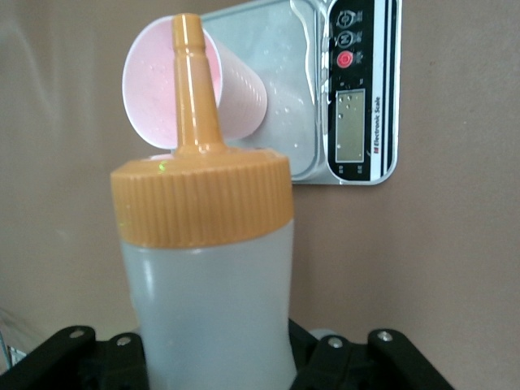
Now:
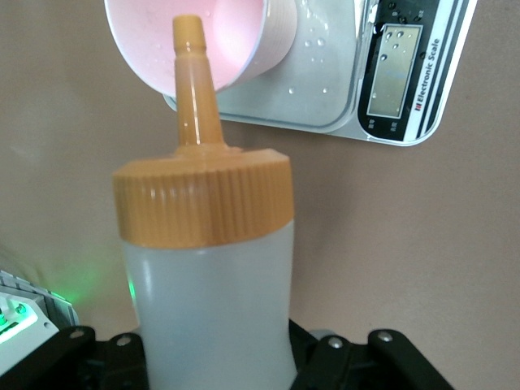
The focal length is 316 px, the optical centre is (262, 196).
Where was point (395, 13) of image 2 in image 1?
[342, 83]
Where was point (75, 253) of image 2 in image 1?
[99, 327]
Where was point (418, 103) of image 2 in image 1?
[375, 147]
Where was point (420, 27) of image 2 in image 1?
[363, 90]
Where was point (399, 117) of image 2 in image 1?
[362, 161]
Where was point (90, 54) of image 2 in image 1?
[123, 146]
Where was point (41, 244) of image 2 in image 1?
[69, 322]
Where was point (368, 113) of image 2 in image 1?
[336, 161]
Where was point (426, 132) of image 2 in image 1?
[388, 170]
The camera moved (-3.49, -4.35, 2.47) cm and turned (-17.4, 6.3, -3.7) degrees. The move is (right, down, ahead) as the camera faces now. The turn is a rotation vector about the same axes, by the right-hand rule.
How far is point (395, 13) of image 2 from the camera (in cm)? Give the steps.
Match in image 1: (342, 83)
Lens distortion: small
Corrected for the turn = (342, 83) rotated by (17.4, -6.3, 3.7) degrees = (328, -32)
Parallax in x = 328 - 395 = -67 px
Pixels from centre = 328 - 262 = 66 px
Depth = (focal length × move right - pixels from centre × move ahead) / parallax = (316 × (-3.49) - 66 × 2.47) / (-67) = (-1102.84 - 163.02) / (-67) = -1265.86 / (-67) = 18.9 cm
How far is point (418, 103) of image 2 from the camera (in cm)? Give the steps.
Match in image 1: (375, 147)
Lens distortion: small
Corrected for the turn = (375, 147) rotated by (17.4, -6.3, 3.7) degrees = (352, 51)
Parallax in x = 352 - 418 = -66 px
Pixels from centre = 352 - 262 = 90 px
Depth = (focal length × move right - pixels from centre × move ahead) / parallax = (316 × (-3.49) - 90 × 2.47) / (-66) = (-1102.84 - 222.3) / (-66) = -1325.14 / (-66) = 20.1 cm
